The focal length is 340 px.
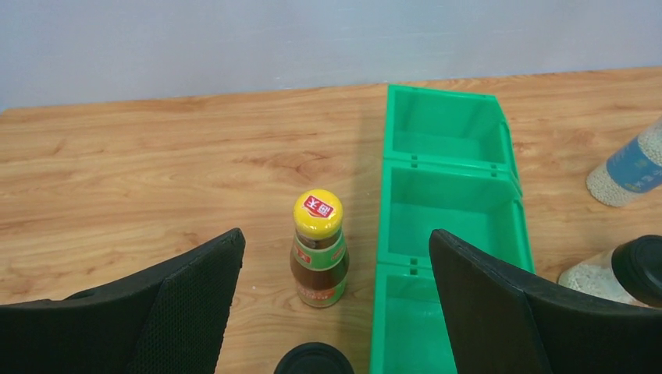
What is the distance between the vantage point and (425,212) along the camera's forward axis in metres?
0.430

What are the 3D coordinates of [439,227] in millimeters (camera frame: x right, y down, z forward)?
(128, 47, 422)

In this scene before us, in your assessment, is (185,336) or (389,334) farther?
(389,334)

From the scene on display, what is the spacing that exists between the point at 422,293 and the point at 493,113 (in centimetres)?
26.2

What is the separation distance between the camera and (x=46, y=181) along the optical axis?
1.425ft

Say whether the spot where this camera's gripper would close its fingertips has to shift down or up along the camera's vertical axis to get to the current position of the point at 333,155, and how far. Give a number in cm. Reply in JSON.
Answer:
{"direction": "up", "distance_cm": 6.7}

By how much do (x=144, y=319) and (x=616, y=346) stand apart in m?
0.087

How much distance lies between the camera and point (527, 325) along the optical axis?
76mm

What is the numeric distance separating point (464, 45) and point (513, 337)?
1.703 ft

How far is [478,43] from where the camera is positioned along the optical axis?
50.7 cm

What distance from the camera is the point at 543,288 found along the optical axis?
8.3cm

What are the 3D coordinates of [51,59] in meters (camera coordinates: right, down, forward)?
(-0.373, -0.172, 0.436)

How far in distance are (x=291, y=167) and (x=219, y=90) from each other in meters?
0.181

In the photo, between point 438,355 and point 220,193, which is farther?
point 220,193

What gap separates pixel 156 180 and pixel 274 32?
0.251 m

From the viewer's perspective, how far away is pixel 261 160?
1.521ft

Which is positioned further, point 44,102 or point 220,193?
point 44,102

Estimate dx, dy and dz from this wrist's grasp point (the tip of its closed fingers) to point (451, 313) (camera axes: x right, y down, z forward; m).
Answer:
(0.043, 0.027, -0.026)

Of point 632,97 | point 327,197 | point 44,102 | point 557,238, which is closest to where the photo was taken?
point 327,197

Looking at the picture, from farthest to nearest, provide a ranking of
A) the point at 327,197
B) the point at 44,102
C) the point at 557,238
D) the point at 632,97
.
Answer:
the point at 632,97, the point at 44,102, the point at 557,238, the point at 327,197

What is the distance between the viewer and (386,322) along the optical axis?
361 mm

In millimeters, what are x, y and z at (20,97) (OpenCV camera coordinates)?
(-455, -134, 480)

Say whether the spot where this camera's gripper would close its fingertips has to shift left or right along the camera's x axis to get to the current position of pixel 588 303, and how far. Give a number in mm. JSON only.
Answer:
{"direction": "right", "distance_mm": 54}

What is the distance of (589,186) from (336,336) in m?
0.394

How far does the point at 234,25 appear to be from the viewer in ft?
1.414

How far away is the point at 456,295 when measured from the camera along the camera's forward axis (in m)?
0.119

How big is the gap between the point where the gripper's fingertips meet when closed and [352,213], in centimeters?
28.0
